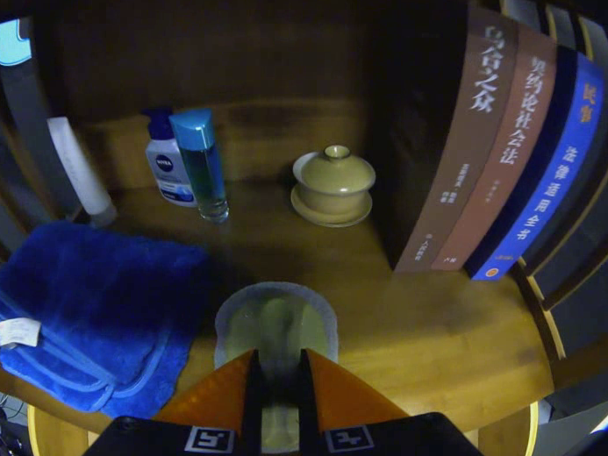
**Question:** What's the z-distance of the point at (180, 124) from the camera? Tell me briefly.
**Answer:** Estimated at 20.8cm.

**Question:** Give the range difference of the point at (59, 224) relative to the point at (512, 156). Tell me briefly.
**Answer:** by 3.6cm

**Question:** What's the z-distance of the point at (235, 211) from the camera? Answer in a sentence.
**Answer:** It's about 31.9cm away.

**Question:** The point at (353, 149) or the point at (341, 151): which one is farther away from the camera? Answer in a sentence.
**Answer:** The farther one is the point at (353, 149).

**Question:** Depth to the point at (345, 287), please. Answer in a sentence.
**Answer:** Its depth is about 24.6cm.

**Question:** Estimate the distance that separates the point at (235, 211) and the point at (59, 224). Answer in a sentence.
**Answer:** I'd say 19.4cm.

